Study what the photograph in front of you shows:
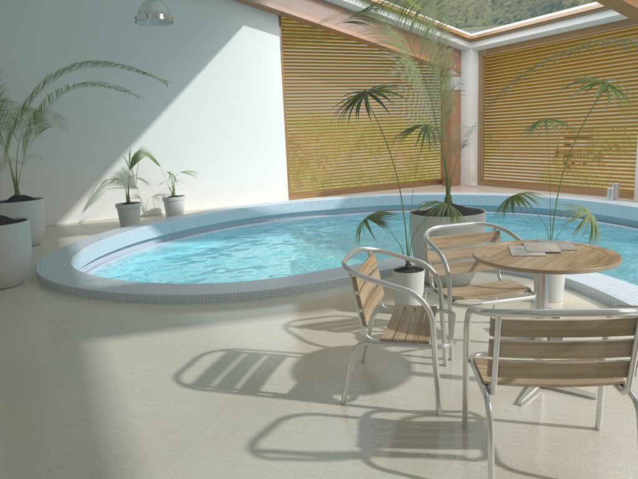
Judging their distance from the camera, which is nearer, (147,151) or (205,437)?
(205,437)

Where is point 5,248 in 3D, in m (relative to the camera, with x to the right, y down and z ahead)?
(-3.01, 0.09, 5.31)

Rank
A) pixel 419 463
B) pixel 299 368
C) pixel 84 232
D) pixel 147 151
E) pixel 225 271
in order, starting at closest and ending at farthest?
1. pixel 419 463
2. pixel 299 368
3. pixel 225 271
4. pixel 84 232
5. pixel 147 151

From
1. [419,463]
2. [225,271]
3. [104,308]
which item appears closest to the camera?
[419,463]

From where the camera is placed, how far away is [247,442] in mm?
2528

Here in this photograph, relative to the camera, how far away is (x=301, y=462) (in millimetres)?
2356

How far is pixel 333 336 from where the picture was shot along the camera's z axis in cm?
379

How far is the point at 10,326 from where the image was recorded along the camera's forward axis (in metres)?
4.32

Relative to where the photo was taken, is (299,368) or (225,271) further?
(225,271)

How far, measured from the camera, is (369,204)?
11119 millimetres

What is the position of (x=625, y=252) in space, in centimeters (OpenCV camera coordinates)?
(380, 17, 686)

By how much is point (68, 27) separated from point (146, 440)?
869 cm

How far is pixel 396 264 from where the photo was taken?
5.38 m

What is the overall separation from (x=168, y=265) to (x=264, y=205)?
3.41 meters

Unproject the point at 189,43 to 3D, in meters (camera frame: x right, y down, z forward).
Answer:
(-2.37, -3.60, 10.15)

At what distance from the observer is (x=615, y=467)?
2.23 m

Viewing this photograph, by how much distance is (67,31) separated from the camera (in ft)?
30.3

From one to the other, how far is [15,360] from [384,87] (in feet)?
9.99

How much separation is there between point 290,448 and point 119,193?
847 centimetres

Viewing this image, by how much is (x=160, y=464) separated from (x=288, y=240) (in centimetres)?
634

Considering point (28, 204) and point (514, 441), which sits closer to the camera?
point (514, 441)

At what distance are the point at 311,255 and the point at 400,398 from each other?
4713 mm

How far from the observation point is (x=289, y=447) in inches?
97.3
